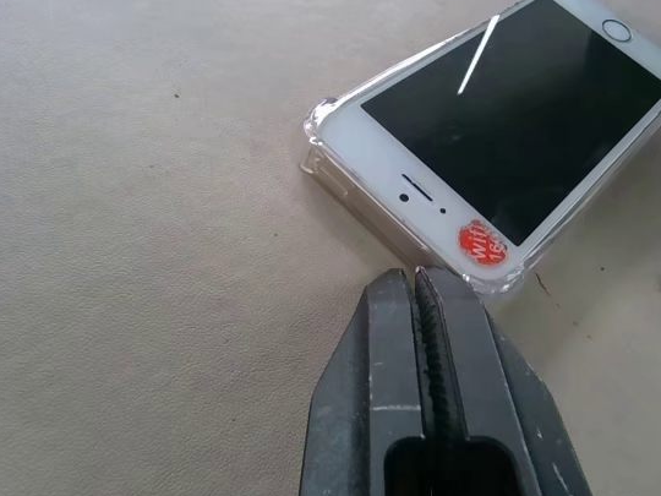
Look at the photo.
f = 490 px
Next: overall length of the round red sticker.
about 12 millimeters
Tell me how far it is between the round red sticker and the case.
about 11 millimeters
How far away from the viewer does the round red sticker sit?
about 110 millimeters
